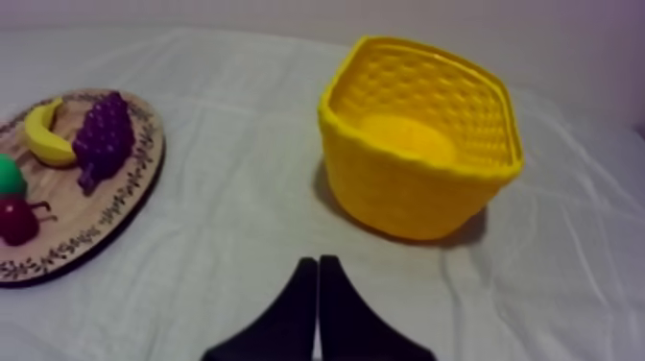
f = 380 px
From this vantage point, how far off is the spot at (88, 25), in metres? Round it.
Around 0.59 m.
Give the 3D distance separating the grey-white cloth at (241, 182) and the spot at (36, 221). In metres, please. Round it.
That's roughly 0.22 m.
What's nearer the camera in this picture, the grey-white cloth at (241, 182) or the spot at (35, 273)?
That's the spot at (35, 273).
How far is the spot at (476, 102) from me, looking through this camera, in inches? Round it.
16 in.
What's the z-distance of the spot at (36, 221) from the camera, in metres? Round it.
Close to 0.28 m.
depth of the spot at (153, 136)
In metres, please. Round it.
That's 0.38 m.
